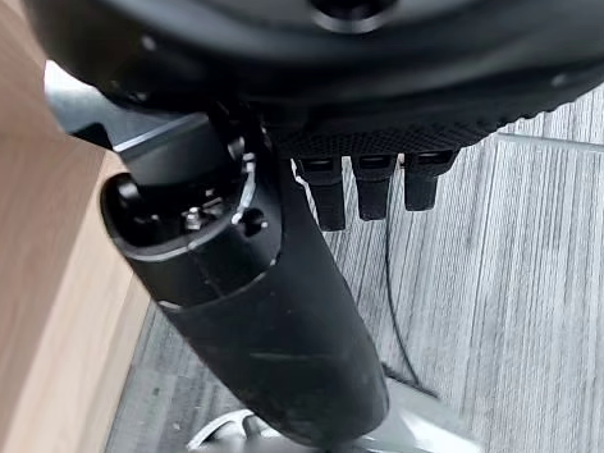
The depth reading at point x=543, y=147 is 584 millimeters.
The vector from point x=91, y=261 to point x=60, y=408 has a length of 202 millimeters.
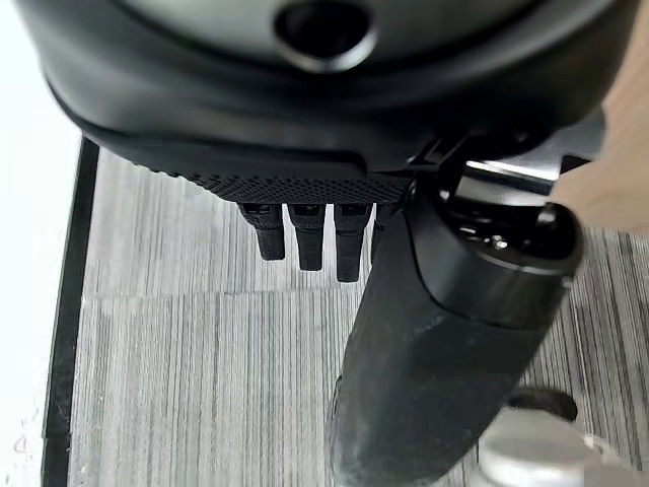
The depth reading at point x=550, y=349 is 487 millimeters.
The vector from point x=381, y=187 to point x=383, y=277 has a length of 21 millimeters.
